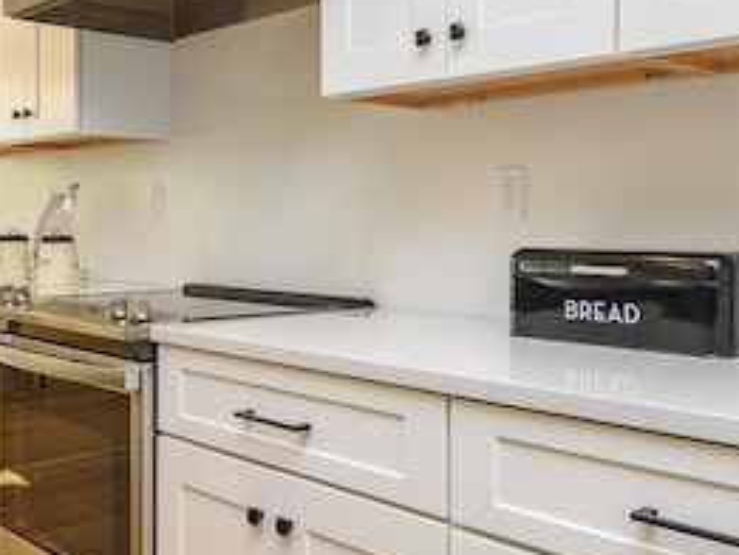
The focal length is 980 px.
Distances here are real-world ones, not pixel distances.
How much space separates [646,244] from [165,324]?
924 mm

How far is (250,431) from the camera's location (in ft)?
5.63

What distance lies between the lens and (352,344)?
5.48 feet

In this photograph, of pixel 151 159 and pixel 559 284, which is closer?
pixel 559 284

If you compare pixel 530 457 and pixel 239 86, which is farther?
pixel 239 86

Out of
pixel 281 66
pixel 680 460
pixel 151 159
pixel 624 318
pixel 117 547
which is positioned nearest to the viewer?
pixel 680 460

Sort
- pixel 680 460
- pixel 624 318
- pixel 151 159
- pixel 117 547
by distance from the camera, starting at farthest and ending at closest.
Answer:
pixel 151 159
pixel 117 547
pixel 624 318
pixel 680 460

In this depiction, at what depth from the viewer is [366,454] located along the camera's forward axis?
152 cm

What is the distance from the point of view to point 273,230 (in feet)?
8.47

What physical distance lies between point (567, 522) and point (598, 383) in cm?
18

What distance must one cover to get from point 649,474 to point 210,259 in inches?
71.5

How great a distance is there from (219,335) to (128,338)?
23cm

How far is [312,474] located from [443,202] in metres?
0.76

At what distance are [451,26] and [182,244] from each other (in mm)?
1462

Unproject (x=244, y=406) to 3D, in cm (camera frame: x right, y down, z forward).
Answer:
(-22, 23, 173)

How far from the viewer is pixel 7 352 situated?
2.31m

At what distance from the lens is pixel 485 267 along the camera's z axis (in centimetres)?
207

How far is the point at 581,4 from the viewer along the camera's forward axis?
4.94ft

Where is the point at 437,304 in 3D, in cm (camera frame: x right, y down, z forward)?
(14, 6, 216)

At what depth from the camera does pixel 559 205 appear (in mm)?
1931

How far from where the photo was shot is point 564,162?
6.31 ft

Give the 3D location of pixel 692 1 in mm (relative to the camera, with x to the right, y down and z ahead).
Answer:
(451, -389, 1388)

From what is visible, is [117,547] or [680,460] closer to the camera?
[680,460]
